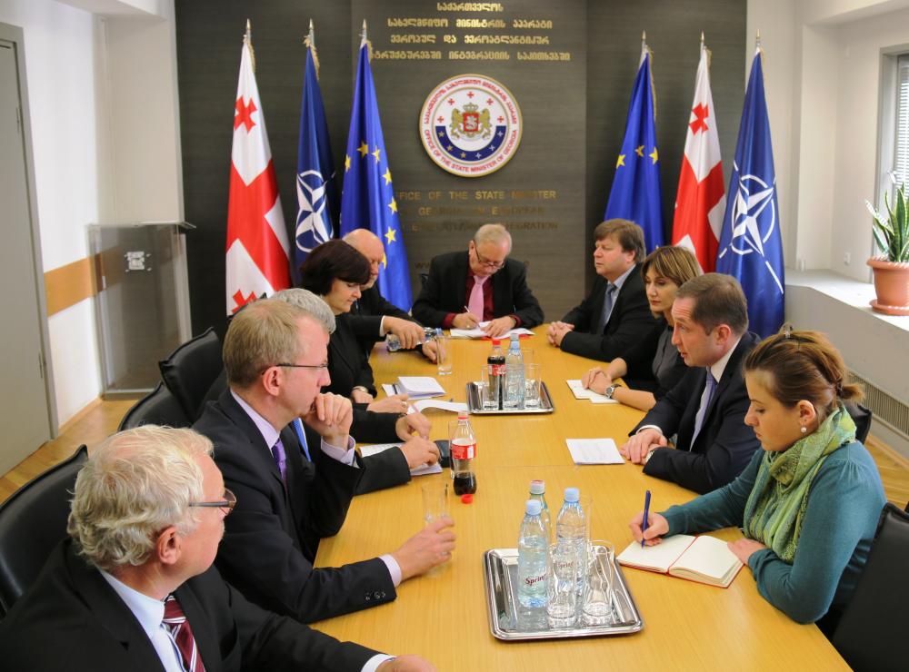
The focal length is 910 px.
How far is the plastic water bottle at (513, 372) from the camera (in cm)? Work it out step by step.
Opposite edges: (516, 335), (512, 409)
True size ≈ 30.7 cm
Size in pixels = √((516 − 512)² + (409 − 335)²) = 74 px
Distance = focal length × true size / size in pixels = 910 × 30.7 / 74 = 377.5 cm
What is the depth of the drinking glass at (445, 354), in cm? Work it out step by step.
Opposite edges: (442, 332), (443, 375)
True size ≈ 20.1 cm
Size in pixels = √((443 − 442)² + (375 − 332)²) = 43 px
Distance = focal length × true size / size in pixels = 910 × 20.1 / 43 = 425.4 cm
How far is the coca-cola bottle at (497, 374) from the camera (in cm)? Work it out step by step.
Opposite edges: (496, 339), (495, 409)
True size ≈ 28.4 cm
Size in pixels = √((496 − 495)² + (409 − 339)²) = 70 px
Distance = focal length × true size / size in pixels = 910 × 28.4 / 70 = 369.2 cm
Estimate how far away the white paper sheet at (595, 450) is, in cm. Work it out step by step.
Opposite edges: (566, 440), (624, 462)
True size ≈ 21.4 cm
Size in pixels = √((624 − 566)² + (462 − 440)²) = 62 px
Distance = focal length × true size / size in pixels = 910 × 21.4 / 62 = 314.1 cm
